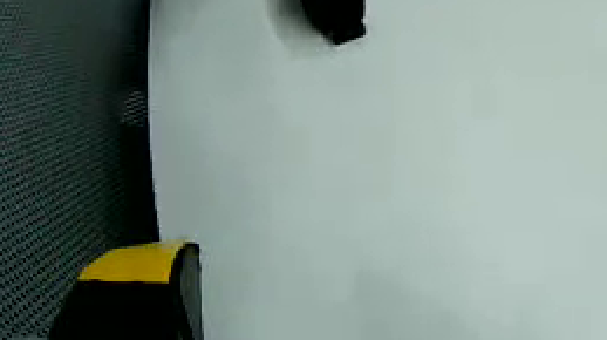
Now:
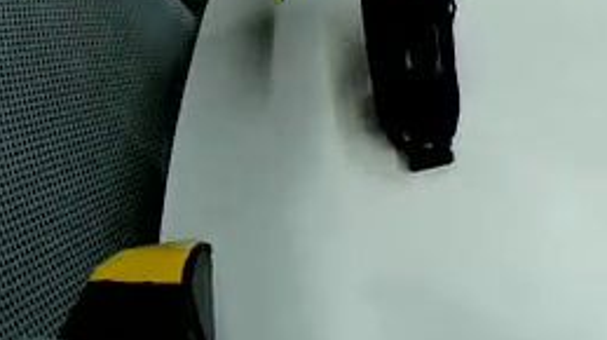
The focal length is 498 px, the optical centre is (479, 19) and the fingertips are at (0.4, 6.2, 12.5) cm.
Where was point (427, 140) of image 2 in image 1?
[346, 24]
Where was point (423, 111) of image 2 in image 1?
[340, 2]
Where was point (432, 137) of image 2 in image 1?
[347, 14]
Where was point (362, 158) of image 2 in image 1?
[298, 51]
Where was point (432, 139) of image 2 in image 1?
[347, 16]
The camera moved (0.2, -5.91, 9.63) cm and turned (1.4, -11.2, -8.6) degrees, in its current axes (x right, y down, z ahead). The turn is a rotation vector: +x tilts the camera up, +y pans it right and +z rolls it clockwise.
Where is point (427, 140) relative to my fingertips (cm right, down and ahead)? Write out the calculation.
Same point in image 1: (346, 24)
Lens distortion: small
Without the rotation = (346, 24) rotated by (-1.4, 11.2, 8.6) degrees = (446, 24)
Parallax in y = 24 - 140 = -116 px
Pixels from centre = 24 - 19 = 5 px
Depth = (focal length · move down - pixels from centre · move ahead) / parallax = (498 · (-5.91) - 5 · 9.63) / (-116) = (-2943.18 - 48.15) / (-116) = -2991.33 / (-116) = 25.8 cm
Right of the camera ≈ -2.8 cm
Down from the camera ≈ 6.4 cm
From the fingertips = (right, down, depth) - fingertips = (-2.8, 6.4, 25.8) - (0.4, 6.2, 12.5) = (-3.2, 0.2, 13.3) cm
Would closing now pinch that exact spot? no
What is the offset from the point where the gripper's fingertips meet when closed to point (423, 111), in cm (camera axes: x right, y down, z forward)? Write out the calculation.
Same point in image 1: (340, 2)
Lens distortion: small
Without the rotation = (340, 2) rotated by (-1.4, 11.2, 8.6) degrees = (443, 2)
Parallax in y = 2 - 111 = -109 px
Pixels from centre = 2 - 19 = -17 px
Depth = (focal length · move down - pixels from centre · move ahead) / parallax = (498 · (-5.91) - (-17) · 9.63) / (-109) = (-2943.18 - (-163.71)) / (-109) = -2779.47 / (-109) = 25.5 cm
Right of the camera = (x - centre x) · depth / focal length = (423 - 479) · 25.5 / 498 = -2.9 cm
Down from the camera = (y - centre y) · depth / focal length = (111 - 19) · 25.5 / 498 = 4.7 cm
From the fingertips = (right, down, depth) - fingertips = (-2.9, 4.7, 25.5) - (0.4, 6.2, 12.5) = (-3.3, -1.5, 13.0) cm
Would closing now pinch that exact spot? no
